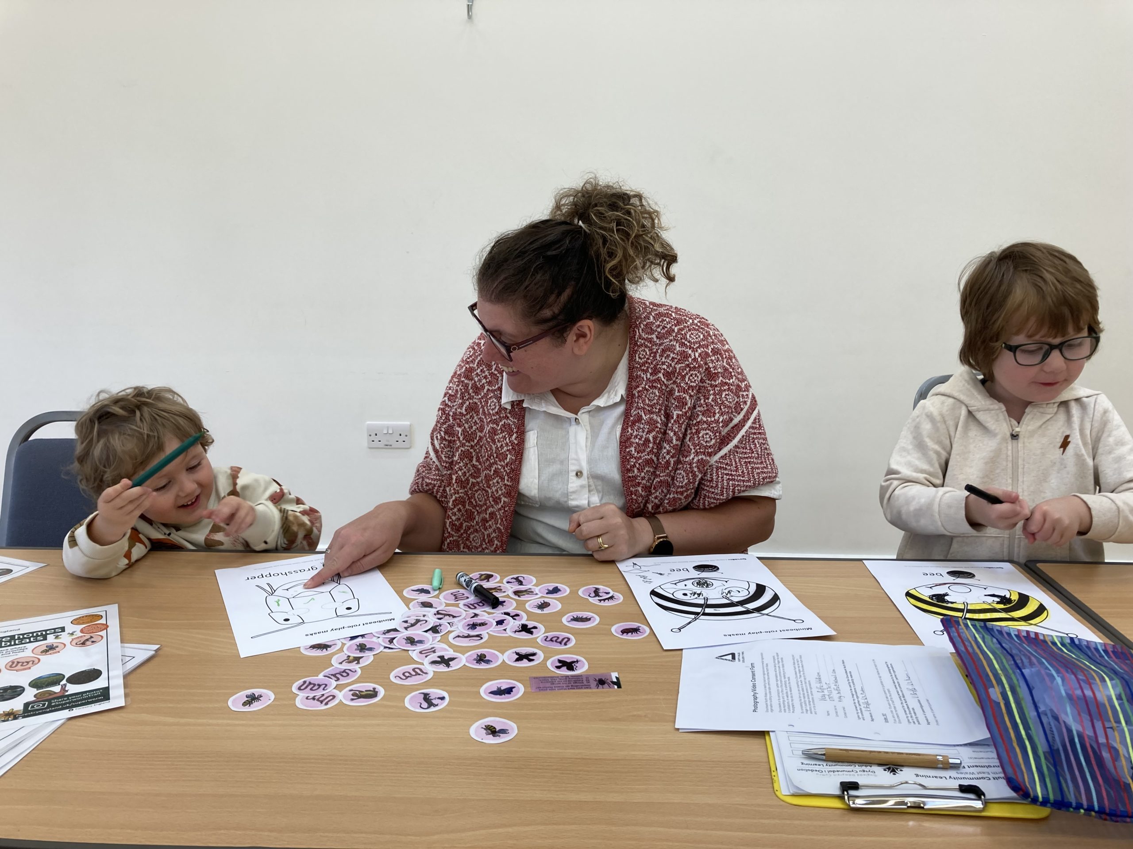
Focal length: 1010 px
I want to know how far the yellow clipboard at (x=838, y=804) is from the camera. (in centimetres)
81.0cm
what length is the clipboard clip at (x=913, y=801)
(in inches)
4.5in
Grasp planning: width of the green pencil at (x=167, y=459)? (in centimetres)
1.0cm
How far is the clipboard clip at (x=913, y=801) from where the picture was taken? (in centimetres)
80.4cm
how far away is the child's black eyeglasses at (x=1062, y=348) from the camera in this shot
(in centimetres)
137.0cm
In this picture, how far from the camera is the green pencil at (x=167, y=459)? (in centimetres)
126.4cm
